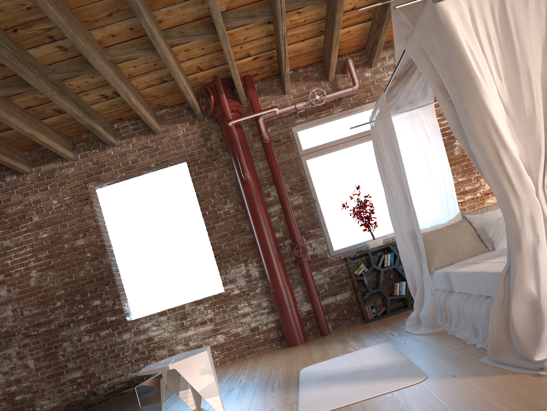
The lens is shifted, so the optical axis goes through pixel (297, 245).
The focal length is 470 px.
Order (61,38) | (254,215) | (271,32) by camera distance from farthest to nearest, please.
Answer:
(254,215), (271,32), (61,38)

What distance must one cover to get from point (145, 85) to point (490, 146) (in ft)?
13.8

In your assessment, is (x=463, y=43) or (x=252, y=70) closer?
(x=463, y=43)

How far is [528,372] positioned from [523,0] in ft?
6.54

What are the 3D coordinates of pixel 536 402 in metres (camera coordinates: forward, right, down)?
(2.07, 1.06, 0.69)

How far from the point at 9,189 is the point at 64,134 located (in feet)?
3.36

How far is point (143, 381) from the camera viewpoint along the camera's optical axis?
296cm

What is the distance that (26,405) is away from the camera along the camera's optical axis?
594cm

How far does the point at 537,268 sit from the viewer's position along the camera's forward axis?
247 cm

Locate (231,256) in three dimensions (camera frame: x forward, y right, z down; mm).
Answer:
(6031, -837, 124)

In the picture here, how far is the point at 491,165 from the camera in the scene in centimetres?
261

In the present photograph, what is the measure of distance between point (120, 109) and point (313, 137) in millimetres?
2434

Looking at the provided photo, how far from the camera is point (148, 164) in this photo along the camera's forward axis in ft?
20.0

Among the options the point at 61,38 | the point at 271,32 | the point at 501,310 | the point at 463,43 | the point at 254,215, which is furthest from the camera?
the point at 254,215

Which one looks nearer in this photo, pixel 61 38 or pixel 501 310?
pixel 501 310

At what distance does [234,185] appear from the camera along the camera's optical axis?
6077 millimetres

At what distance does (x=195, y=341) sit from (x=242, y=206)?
5.95 ft

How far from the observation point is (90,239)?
6.04 m

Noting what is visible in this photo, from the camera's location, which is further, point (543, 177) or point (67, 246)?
point (67, 246)

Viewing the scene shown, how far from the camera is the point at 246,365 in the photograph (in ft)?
17.6

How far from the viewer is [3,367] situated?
5963mm

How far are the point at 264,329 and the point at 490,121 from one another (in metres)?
4.12

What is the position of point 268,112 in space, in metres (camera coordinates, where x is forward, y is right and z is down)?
(5.58, -0.34, -1.59)
